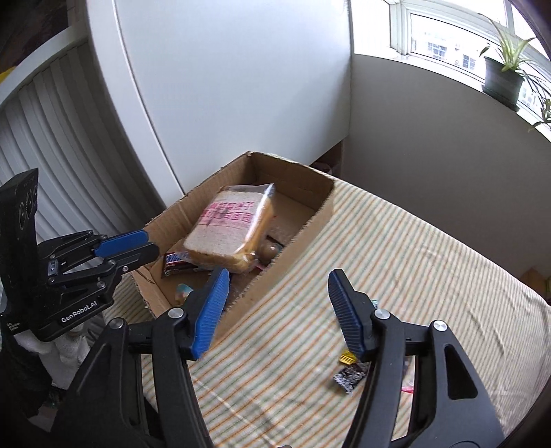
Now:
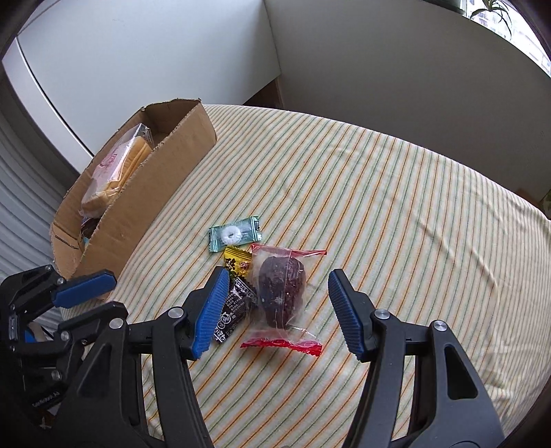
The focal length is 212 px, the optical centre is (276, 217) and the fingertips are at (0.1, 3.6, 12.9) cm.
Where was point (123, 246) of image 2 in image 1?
[246, 309]
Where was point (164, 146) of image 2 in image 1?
[310, 225]
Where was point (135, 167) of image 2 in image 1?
[263, 230]
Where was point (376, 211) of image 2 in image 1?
[448, 303]
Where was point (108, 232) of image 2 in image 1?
[245, 299]
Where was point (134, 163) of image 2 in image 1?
[262, 224]
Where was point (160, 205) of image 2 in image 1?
[282, 272]
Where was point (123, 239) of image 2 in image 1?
[250, 303]
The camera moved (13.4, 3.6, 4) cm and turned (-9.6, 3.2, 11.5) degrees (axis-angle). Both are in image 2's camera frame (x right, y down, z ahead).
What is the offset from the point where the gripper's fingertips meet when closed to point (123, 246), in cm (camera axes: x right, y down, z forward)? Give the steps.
Same point in image 1: (246, 309)
Lens distortion: too large to triangulate
Estimated depth ~ 18.0 cm
Right of the camera ~ -16.2 cm
Down from the camera ~ 3.1 cm
From the fingertips = (right, down, depth) - fingertips = (-16.2, 3.1, 18.0) - (0.1, 3.6, 12.9) = (-16.3, -0.5, 5.1) cm
Between the fingers? no
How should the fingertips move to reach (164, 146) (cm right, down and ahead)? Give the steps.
Same point in image 1: (310, 225)
Lens distortion: too large to triangulate
Estimated depth ~ 18.2 cm
Right of the camera ~ -11.2 cm
Down from the camera ~ -7.1 cm
From the fingertips = (right, down, depth) - fingertips = (-11.2, -7.1, 18.2) - (0.1, 3.6, 12.9) = (-11.3, -10.7, 5.3) cm
Between the fingers? no
